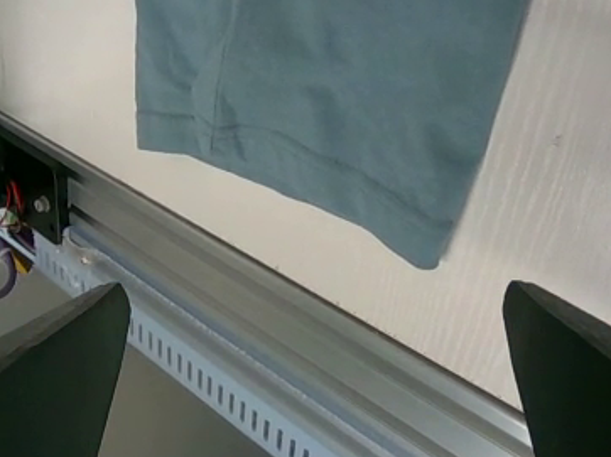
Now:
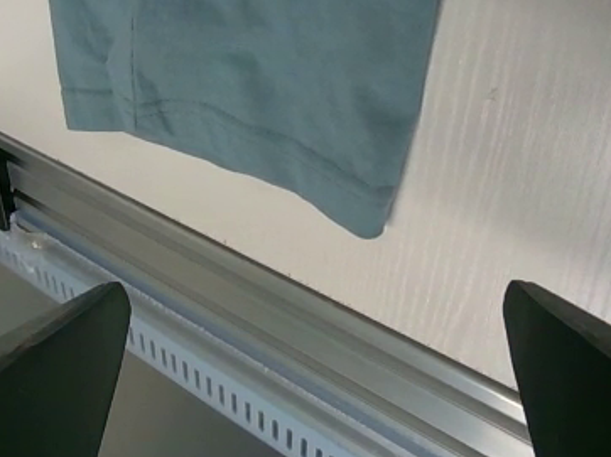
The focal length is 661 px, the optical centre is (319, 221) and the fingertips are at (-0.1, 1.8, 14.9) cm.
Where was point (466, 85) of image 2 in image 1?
[532, 130]
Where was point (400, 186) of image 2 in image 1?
[459, 222]
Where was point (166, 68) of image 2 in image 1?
[247, 96]
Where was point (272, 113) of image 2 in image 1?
[342, 145]
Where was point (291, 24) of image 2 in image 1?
[371, 63]
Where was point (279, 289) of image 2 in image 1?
[324, 316]
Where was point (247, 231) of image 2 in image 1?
[302, 260]
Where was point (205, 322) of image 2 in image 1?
[246, 346]
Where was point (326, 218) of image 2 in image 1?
[384, 248]
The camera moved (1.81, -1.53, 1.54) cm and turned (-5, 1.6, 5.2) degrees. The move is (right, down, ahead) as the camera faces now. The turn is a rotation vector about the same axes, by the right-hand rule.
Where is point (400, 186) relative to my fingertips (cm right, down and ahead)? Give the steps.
Same point in image 1: (459, 222)
Lens distortion: small
Corrected for the turn = (459, 222) rotated by (5, -1.6, -5.2) degrees = (437, 153)
Shift in x = 437 − 400 = 37 px
Pixels from centre = 437 − 319 = 118 px
Depth = (focal length × move right − pixels from centre × move ahead) ÷ shift = (661 × 1.81 − 118 × 1.54) ÷ 37 = (1196.41 − 181.72) ÷ 37 = 1014.69 ÷ 37 = 27.4 cm
Right of the camera = (x − centre x) × depth ÷ focal length = (400 − 319) × 27.4 ÷ 661 = 3.4 cm
Down from the camera = (y − centre y) × depth ÷ focal length = (186 − 221) × 27.4 ÷ 661 = -1.5 cm
Offset = (right, down, depth) − fingertips = (3.4, -1.5, 27.4) − (-0.1, 1.8, 14.9) = (3.5, -3.3, 12.5) cm
Would the fingertips close on that exact spot? no
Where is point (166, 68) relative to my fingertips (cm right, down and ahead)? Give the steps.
Same point in image 1: (247, 96)
Lens distortion: small
Corrected for the turn = (247, 96) rotated by (5, -1.6, -5.2) degrees = (213, 43)
Shift in x = 213 − 166 = 47 px
Pixels from centre = 213 − 319 = -106 px
Depth = (focal length × move right − pixels from centre × move ahead) ÷ shift = (661 × 1.81 − (-106) × 1.54) ÷ 47 = (1196.41 − (-163.24)) ÷ 47 = 1359.65 ÷ 47 = 28.9 cm
Right of the camera = (x − centre x) × depth ÷ focal length = (166 − 319) × 28.9 ÷ 661 = -6.7 cm
Down from the camera = (y − centre y) × depth ÷ focal length = (68 − 221) × 28.9 ÷ 661 = -6.7 cm
Offset = (right, down, depth) − fingertips = (-6.7, -6.7, 28.9) − (-0.1, 1.8, 14.9) = (-6.6, -8.5, 14.0) cm
Would the fingertips close on that exact spot? no
